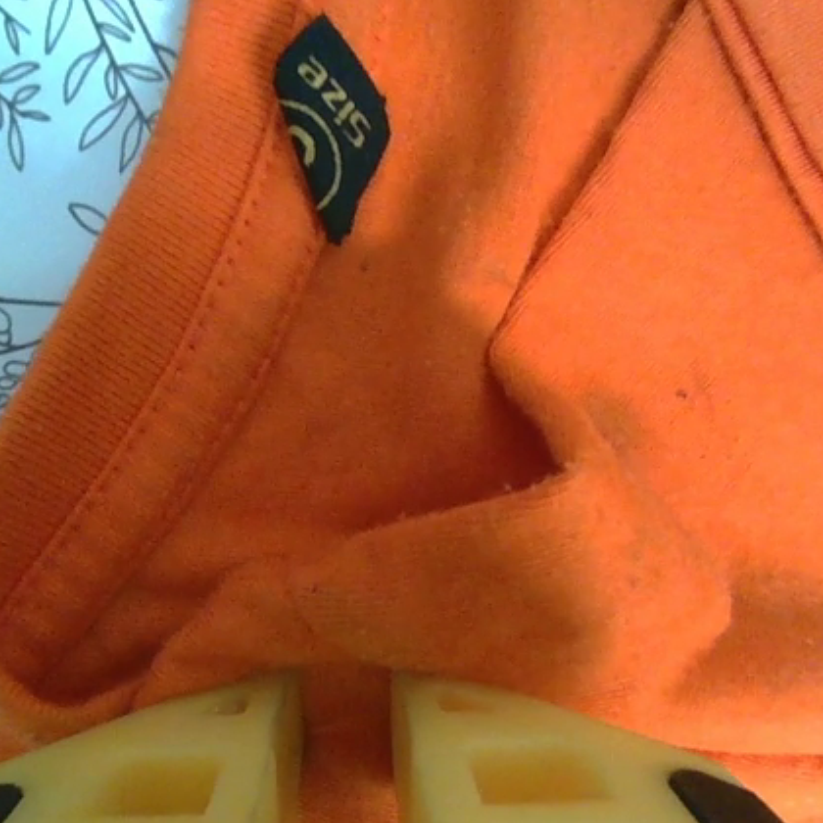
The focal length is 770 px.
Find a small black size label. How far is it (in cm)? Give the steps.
Position in the image: (330, 100)
Endpoints: (306, 27), (363, 192)
Size in the image = √((363 - 306)² + (192 - 27)²) = 175 px
Real size ≈ 1.8 cm
Distance from the camera = focal length · real size / size in the image = 770 · 1.8 / 175 = 7.9 cm
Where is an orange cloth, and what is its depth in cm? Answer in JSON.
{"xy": [586, 439], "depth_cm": 8.8}
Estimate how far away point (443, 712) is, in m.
0.076
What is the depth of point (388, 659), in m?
0.087
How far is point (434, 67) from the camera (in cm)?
8.9
